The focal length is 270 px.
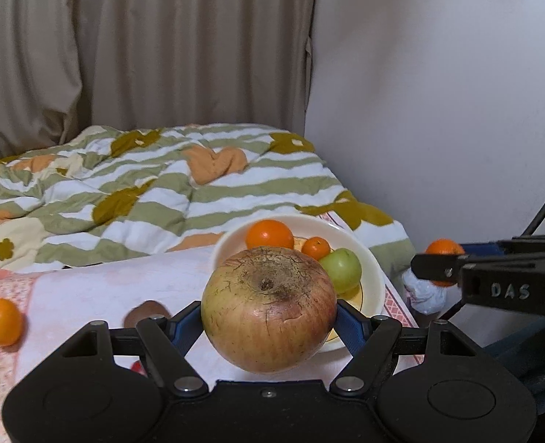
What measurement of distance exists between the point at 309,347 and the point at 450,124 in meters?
0.745

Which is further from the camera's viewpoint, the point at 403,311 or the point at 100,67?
the point at 100,67

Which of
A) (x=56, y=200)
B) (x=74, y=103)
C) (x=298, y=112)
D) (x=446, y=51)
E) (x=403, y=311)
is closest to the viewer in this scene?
(x=403, y=311)

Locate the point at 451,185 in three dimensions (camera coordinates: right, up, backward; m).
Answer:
(0.493, 0.110, -0.635)

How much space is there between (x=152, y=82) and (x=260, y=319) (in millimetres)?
1367

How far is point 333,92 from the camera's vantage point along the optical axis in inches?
42.39

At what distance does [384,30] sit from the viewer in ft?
2.313

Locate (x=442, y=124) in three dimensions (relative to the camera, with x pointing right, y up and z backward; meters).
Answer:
(0.471, 0.278, -0.621)

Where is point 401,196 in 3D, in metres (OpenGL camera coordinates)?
(0.425, 0.089, -0.833)

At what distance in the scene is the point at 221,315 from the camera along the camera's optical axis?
0.375 ft

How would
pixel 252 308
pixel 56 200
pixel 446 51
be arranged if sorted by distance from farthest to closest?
pixel 56 200 → pixel 446 51 → pixel 252 308

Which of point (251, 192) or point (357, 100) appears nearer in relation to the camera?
point (251, 192)

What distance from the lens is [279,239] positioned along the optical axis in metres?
0.319

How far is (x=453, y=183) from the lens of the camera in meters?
0.626

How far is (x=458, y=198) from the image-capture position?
24.26 inches

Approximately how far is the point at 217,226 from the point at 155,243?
156 millimetres

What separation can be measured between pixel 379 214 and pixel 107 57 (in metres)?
1.274

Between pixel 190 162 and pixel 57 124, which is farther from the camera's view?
pixel 57 124

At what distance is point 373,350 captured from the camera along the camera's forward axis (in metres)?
0.076

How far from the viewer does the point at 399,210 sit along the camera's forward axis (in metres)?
0.851

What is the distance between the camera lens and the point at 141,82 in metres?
1.098

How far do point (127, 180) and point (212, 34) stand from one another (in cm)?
81.1

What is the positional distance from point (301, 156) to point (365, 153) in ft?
0.793
